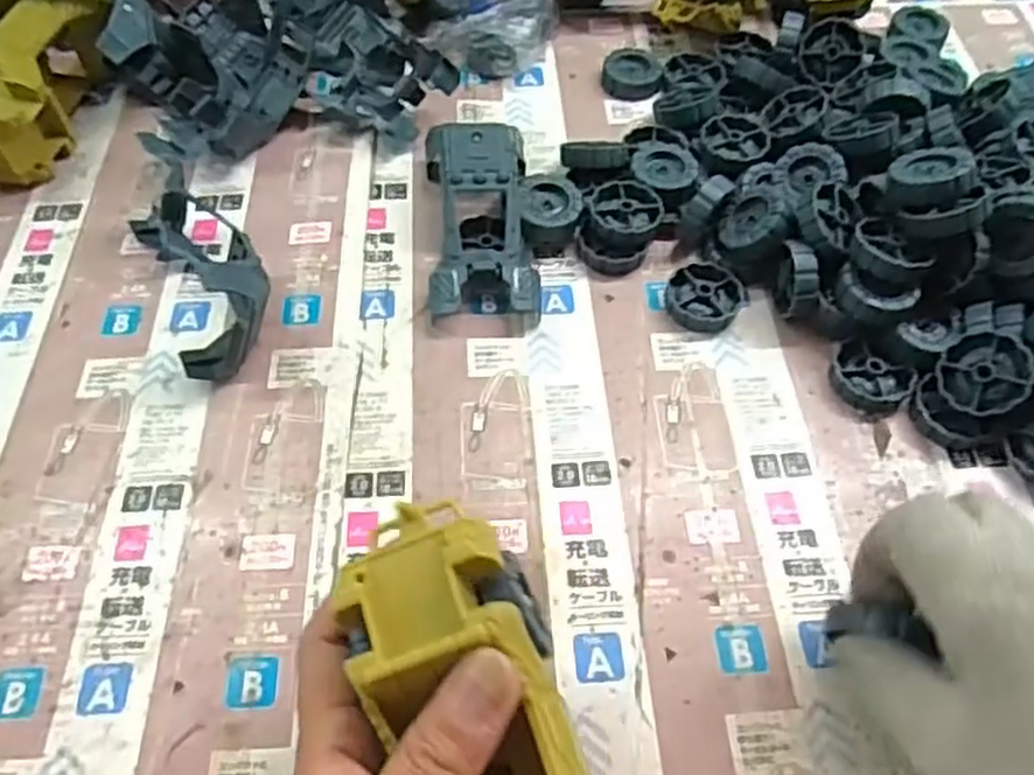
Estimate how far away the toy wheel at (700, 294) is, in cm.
44.0
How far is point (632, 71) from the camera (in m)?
0.536
